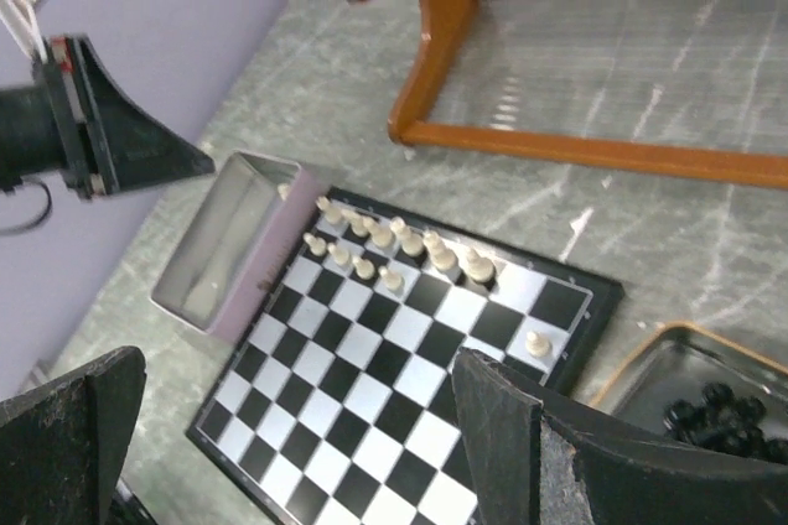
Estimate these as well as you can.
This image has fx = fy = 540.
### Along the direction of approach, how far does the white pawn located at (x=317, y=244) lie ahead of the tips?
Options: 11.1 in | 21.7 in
11.1 in

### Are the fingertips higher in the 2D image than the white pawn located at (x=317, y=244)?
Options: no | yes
no

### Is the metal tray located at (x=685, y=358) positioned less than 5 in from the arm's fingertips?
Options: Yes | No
No

